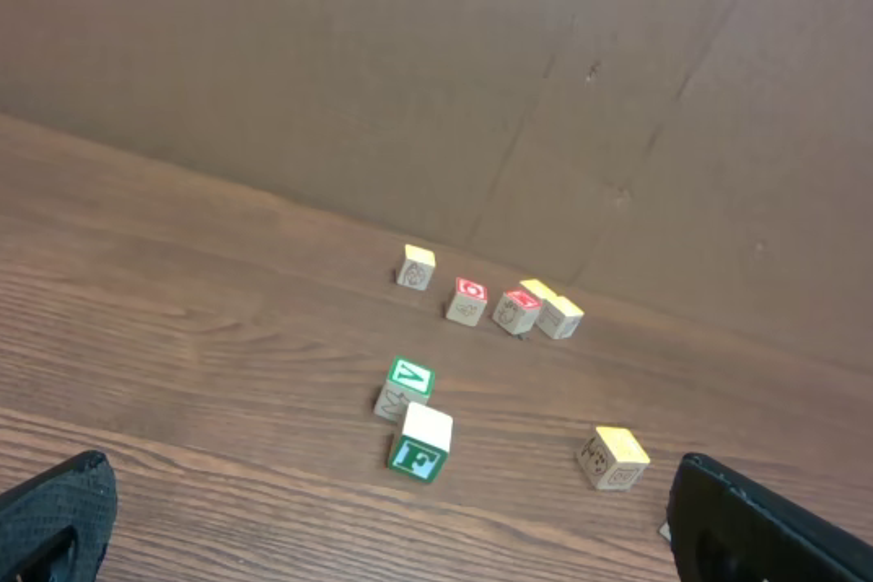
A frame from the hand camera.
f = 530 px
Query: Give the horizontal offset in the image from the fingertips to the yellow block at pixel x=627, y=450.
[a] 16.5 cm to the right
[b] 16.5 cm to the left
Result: a
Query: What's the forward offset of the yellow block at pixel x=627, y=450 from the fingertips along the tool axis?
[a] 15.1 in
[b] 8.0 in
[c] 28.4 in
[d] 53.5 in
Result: b
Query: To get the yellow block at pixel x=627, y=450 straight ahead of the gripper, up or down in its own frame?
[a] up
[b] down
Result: b
